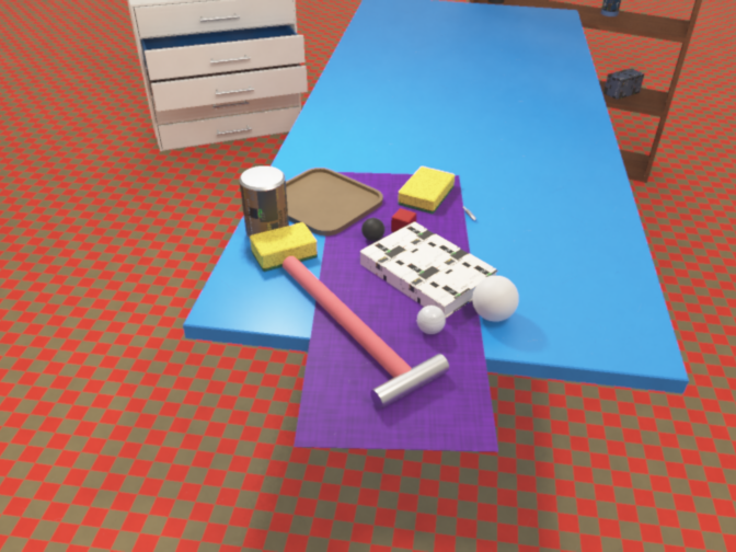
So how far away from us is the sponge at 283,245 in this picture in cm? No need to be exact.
roughly 107 cm
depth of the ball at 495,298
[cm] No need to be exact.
roughly 94 cm
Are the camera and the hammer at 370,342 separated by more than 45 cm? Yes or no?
yes
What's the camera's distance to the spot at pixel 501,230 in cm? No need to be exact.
roughly 117 cm
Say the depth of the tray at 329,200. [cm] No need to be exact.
roughly 124 cm
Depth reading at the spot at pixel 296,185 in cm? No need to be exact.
roughly 128 cm
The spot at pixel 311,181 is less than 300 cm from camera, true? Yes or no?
yes
